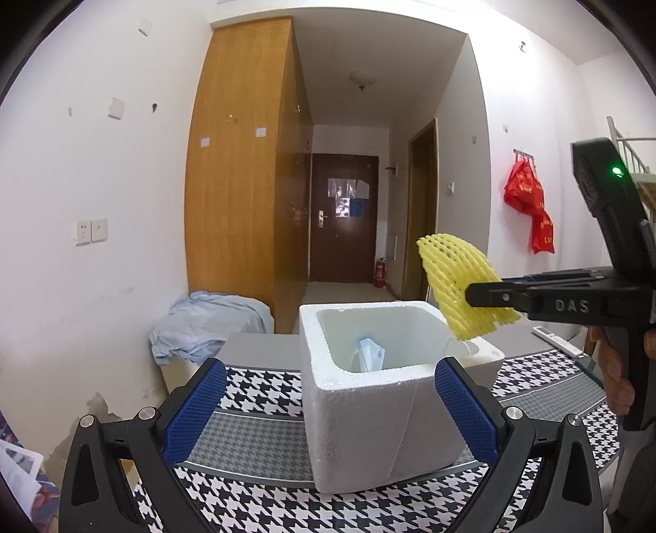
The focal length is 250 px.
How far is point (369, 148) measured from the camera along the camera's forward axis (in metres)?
3.564

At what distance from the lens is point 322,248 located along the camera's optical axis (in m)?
3.963

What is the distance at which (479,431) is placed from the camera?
66mm

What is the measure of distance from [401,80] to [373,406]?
2884 millimetres

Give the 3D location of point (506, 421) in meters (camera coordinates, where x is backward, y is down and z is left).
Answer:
(-0.060, 0.046, -0.060)

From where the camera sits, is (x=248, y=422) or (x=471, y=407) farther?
(x=248, y=422)

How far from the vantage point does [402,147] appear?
9.406 ft

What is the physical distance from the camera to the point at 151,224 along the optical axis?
3.351 ft

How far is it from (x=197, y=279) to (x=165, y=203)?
540 millimetres

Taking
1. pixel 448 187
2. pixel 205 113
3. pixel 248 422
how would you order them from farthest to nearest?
pixel 448 187 → pixel 205 113 → pixel 248 422

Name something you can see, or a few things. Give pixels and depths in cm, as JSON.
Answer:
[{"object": "houndstooth worktop", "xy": [254, 377], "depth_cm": 41.9}, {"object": "white foam box", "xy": [369, 410], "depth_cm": 16.6}, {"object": "pale blue packet", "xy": [371, 355], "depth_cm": 29.9}]

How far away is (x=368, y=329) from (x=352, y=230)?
370.5 cm

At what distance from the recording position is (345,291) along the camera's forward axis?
11.966 feet

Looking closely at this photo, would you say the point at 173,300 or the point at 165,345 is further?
the point at 173,300

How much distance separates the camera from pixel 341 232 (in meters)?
3.907

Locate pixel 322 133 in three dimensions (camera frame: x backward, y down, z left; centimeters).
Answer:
(-350.1, -242.3, 12.7)

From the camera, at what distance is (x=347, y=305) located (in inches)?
12.94

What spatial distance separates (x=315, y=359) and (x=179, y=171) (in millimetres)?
1535
